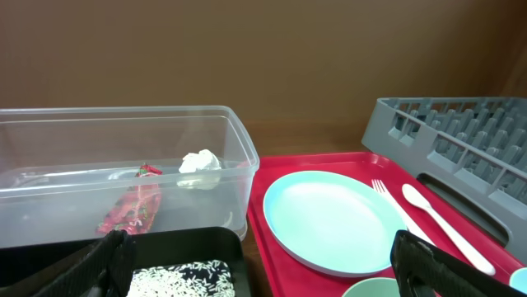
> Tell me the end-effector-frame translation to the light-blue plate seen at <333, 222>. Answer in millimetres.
Move 93 millimetres right, 171 millimetres down and 206 millimetres forward.
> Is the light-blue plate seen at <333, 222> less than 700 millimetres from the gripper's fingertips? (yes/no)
yes
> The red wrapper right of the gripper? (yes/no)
no
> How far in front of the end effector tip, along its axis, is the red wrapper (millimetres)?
Looks like 129 millimetres.
